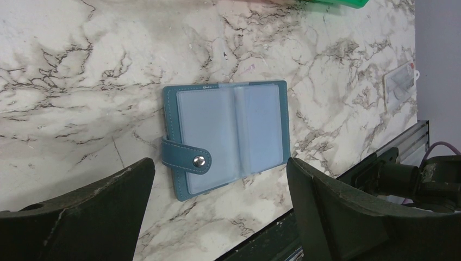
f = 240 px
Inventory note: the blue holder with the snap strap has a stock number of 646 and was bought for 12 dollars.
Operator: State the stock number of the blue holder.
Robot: The stock number of the blue holder is 646.
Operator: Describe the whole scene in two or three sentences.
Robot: A blue holder with clear panels and a snap strap lies open on a white marble-patterned surface with grey and brown veins. Two dark gripper fingers reach in from the bottom edge, and part of a green and reddish object shows at the top. At the right, a small pale rectangular item and some dark equipment with a cable are partly in view.
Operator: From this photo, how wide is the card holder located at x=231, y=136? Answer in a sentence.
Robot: From the image, the width of the card holder located at x=231, y=136 is estimated at 10.3 centimeters.
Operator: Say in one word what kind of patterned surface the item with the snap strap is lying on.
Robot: Marble
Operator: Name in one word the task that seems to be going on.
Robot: Grasping
